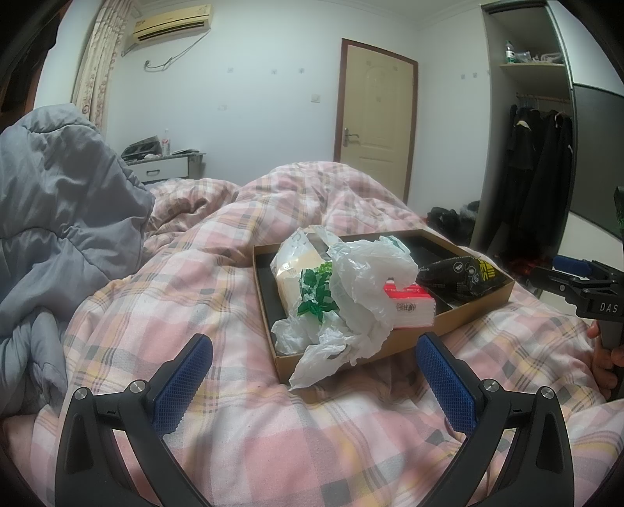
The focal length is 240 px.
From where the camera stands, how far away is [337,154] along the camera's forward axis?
2.146 metres

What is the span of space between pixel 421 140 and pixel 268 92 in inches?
64.54

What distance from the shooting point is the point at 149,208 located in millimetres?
347

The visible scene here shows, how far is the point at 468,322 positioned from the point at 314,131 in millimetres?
2216

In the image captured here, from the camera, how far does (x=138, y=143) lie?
1486 millimetres

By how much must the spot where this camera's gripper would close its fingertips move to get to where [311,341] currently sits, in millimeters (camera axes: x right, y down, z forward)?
(-1, 24, 42)

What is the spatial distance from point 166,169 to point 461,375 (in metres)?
1.932

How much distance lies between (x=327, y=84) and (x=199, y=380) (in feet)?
8.091

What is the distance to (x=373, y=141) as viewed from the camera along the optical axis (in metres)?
2.163

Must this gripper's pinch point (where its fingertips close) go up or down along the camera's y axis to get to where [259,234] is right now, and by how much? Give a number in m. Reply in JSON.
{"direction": "up", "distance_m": 0.079}

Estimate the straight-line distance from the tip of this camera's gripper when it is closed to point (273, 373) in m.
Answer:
0.066

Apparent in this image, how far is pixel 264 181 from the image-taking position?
535 mm

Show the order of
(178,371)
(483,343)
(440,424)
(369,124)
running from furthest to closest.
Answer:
(369,124), (483,343), (440,424), (178,371)

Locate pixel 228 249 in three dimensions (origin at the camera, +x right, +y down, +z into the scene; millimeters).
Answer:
(-112, -19, 303)

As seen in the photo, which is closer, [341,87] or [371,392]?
[371,392]

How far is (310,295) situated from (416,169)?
2.649 m

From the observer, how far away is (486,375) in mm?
163

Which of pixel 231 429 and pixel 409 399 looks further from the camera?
pixel 409 399

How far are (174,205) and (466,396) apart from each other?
2.149 ft

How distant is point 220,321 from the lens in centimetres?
18.2

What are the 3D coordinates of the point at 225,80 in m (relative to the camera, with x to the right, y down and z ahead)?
(-0.788, -1.627, 1.572)

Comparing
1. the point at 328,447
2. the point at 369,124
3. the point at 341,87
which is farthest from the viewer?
the point at 369,124

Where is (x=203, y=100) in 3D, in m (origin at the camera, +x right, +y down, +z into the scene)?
(-0.979, -1.445, 1.604)

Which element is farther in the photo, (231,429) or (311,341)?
(311,341)

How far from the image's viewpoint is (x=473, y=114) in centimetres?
142.1

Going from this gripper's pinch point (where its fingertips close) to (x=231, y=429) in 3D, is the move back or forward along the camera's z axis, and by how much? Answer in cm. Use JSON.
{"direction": "back", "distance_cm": 2.9}

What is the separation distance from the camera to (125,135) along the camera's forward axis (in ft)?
4.854
